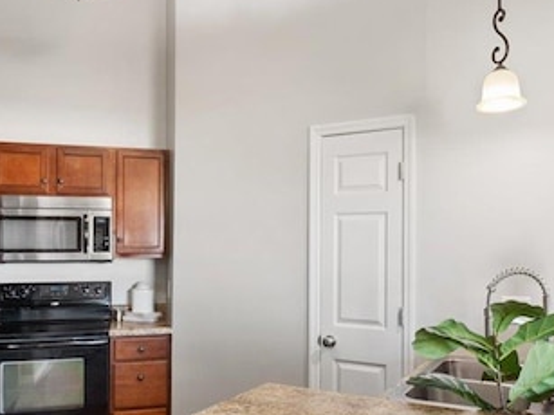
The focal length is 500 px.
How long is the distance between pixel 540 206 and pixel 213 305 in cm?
189

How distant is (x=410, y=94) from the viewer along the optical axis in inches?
106

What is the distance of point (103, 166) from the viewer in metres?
3.54

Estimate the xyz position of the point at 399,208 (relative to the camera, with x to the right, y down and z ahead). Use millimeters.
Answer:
(652, 13, 2663)

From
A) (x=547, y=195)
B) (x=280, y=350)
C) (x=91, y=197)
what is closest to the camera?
(x=547, y=195)

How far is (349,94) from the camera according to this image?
9.35 feet

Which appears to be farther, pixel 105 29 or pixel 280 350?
pixel 105 29

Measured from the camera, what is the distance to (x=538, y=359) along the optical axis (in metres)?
0.94

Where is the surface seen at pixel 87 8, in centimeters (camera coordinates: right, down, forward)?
(-141, -147, 388)

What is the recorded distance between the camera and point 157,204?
3.62 metres

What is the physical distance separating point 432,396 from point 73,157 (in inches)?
116

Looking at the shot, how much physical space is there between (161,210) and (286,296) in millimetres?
1236

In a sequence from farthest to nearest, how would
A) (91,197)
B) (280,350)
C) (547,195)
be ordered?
(91,197)
(280,350)
(547,195)

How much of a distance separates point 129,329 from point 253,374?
2.90 feet

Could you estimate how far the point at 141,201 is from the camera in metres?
3.59

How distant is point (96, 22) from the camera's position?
3.89 metres

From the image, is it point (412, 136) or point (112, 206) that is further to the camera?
point (112, 206)

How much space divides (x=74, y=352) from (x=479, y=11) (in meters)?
2.98

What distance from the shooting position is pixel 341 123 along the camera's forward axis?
9.31ft

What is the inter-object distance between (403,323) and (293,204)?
0.91m

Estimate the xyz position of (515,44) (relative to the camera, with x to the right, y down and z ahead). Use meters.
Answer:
(1.17, -0.79, 2.51)

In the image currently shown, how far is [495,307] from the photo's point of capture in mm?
1237

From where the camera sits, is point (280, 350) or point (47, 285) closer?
point (280, 350)
